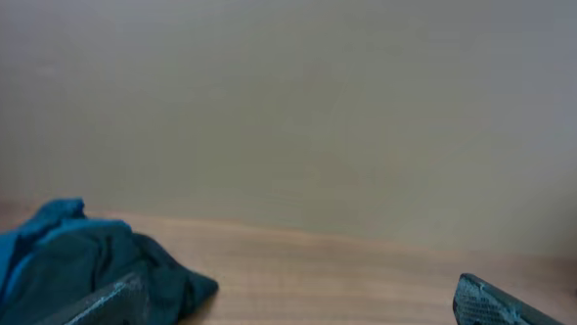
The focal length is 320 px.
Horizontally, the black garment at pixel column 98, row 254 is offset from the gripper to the left.
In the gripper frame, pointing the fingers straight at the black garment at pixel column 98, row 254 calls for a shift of 24.3 cm left and 17.3 cm down.
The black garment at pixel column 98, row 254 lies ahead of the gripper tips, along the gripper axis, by 22.2 cm.
